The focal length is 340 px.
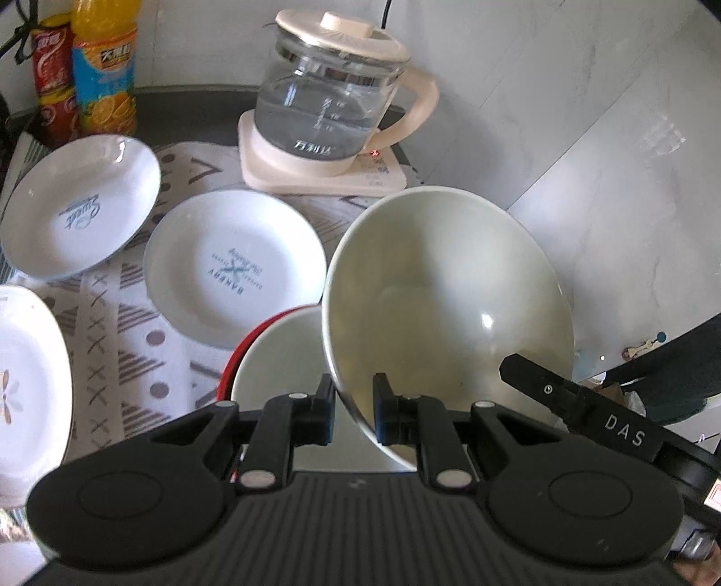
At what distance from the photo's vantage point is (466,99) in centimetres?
54.2

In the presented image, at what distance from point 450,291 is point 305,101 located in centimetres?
24.4

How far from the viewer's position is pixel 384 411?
10.7cm

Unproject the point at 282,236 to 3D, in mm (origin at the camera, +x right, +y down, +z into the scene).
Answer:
(-79, -70, 351)

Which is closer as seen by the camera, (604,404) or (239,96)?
(604,404)

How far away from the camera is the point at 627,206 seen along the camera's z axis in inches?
24.76

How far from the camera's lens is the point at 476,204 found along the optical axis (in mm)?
181

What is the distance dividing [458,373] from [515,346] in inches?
1.64

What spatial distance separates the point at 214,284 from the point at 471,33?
0.54 metres

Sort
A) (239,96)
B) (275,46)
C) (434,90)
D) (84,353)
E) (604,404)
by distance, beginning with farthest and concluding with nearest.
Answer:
(239,96) → (434,90) → (275,46) → (84,353) → (604,404)

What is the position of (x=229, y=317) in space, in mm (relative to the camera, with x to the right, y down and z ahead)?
(-119, 14, 302)

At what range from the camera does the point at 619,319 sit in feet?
2.27

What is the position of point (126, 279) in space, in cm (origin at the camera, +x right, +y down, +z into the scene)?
(-22.6, -2.2, 27.7)

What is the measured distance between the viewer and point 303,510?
0.167ft

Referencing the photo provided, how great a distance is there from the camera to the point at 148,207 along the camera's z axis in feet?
0.94

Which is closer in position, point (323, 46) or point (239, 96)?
point (323, 46)

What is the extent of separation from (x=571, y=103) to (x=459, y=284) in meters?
0.74

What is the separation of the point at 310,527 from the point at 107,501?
1.58 inches

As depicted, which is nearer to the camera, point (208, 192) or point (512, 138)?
point (208, 192)

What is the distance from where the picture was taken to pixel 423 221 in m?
0.19

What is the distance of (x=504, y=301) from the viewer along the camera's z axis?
20.3 cm

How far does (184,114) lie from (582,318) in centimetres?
103.6

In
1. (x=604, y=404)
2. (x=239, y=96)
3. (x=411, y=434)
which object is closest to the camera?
(x=411, y=434)
